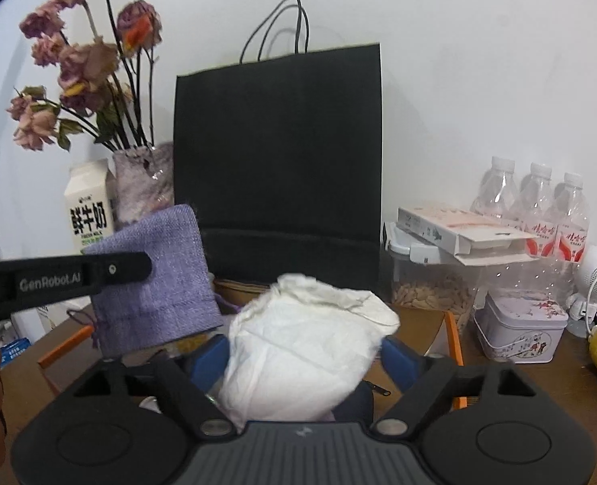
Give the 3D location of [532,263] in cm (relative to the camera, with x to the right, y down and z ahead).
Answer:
(30.1, 1.9, 29.8)

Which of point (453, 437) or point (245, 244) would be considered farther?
point (245, 244)

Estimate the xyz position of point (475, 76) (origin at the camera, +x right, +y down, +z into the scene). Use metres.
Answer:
(0.230, -0.226, 0.299)

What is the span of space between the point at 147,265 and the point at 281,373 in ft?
0.409

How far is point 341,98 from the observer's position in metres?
0.257

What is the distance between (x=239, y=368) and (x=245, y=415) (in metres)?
0.020

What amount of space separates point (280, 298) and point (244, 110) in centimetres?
23.6

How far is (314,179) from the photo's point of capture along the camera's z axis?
0.293 m

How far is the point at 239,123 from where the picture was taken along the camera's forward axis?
0.992ft

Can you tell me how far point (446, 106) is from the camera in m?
0.327

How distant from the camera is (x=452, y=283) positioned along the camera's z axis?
28.8 cm

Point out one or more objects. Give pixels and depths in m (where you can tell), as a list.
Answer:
- clear nut container (432, 296)
- orange-edged cardboard box (452, 341): 0.210 m
- tin (521, 329): 0.245 m

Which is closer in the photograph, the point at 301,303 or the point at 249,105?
the point at 301,303

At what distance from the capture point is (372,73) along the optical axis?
0.237 m

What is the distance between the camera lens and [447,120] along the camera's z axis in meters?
0.332

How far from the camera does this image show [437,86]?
0.321m

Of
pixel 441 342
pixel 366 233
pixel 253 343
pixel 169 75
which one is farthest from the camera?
pixel 169 75

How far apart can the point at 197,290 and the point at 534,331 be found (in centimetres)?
33.8
